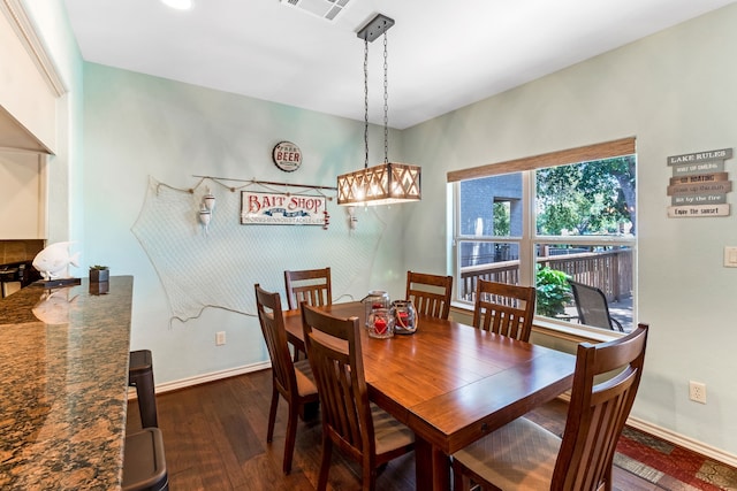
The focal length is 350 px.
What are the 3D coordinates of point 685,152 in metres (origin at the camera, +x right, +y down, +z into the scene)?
(1.93, -0.57, 2.15)

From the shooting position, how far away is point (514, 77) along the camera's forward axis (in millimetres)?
2885

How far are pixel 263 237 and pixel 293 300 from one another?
764 millimetres

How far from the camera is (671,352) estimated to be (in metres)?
2.23

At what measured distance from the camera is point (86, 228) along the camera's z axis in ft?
8.76

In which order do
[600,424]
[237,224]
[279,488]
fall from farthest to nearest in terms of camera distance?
[237,224] > [279,488] > [600,424]

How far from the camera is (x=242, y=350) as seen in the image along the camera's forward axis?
3305 millimetres

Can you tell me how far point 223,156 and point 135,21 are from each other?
1.18 m

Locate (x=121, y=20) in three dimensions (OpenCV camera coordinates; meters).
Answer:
(-1.49, -1.36, 2.14)

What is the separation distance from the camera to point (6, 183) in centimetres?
208

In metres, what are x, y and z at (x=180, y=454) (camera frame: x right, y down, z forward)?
(-1.13, 1.25, 2.12)

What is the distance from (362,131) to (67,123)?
263 centimetres

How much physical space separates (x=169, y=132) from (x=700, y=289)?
3925 millimetres

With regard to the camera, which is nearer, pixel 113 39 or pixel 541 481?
pixel 541 481

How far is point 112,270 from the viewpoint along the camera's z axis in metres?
2.77

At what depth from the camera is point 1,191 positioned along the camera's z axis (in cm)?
207

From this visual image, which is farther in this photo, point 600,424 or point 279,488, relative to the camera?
point 279,488

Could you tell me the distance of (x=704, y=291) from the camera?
82.5 inches

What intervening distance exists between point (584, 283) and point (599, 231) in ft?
1.36

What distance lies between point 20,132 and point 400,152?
11.2ft

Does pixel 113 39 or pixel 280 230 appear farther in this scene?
pixel 280 230

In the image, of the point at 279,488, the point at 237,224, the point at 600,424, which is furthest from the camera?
the point at 237,224

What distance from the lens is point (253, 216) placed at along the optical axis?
3330 mm
